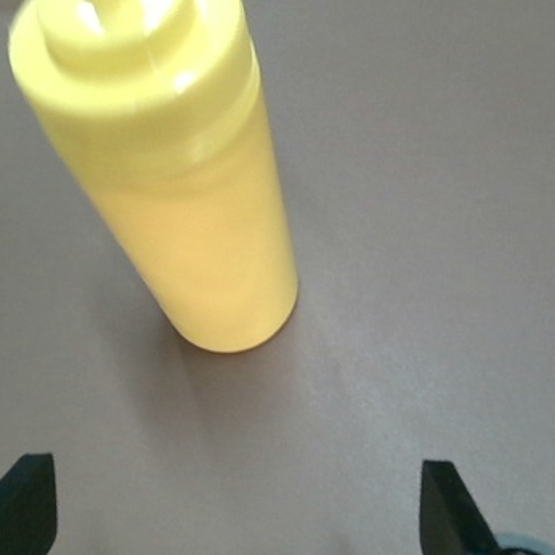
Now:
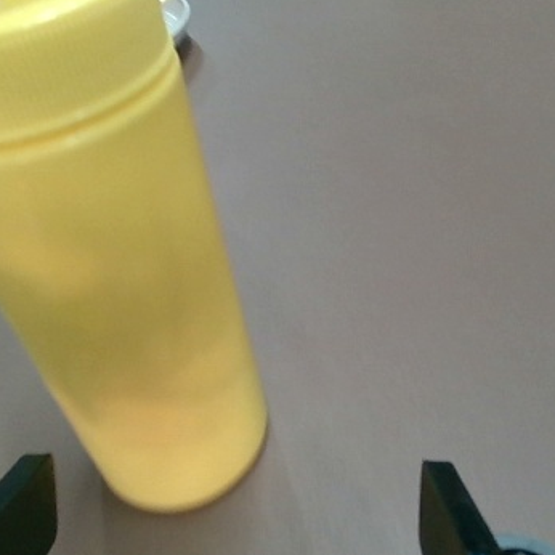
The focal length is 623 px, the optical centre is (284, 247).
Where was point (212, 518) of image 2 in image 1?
[265, 354]
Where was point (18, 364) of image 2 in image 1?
[80, 241]
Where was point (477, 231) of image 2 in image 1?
[456, 102]
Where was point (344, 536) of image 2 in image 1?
[362, 360]
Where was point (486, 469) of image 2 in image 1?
[462, 306]
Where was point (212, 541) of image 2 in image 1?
[268, 369]
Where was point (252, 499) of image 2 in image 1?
[293, 338]
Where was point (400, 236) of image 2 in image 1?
[390, 107]
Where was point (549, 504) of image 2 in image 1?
[505, 329]
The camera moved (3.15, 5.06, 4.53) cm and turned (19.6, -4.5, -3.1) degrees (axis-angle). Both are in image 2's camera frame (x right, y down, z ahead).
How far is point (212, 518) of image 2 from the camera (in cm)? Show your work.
Match in image 1: (265, 354)
Lens distortion: small
Without the rotation = (265, 354) rotated by (-19.6, 4.5, 3.1) degrees = (302, 597)
Shift in x = 302 - 212 = 90 px
Pixels from centre = 302 - 284 = 18 px
Depth = (focal length · move right - pixels from centre · move ahead) / shift = (623 · 3.15 - 18 · 4.53) / 90 = (1962.45 - 81.54) / 90 = 1880.91 / 90 = 20.9 cm
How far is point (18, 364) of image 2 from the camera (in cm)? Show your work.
Match in image 1: (80, 241)
Lens distortion: small
Without the rotation = (80, 241) rotated by (-19.6, 4.5, 3.1) degrees = (119, 449)
Shift in x = 119 - 18 = 101 px
Pixels from centre = 119 - 284 = -165 px
Depth = (focal length · move right - pixels from centre · move ahead) / shift = (623 · 3.15 - (-165) · 4.53) / 101 = (1962.45 - (-747.45)) / 101 = 2709.9 / 101 = 26.8 cm
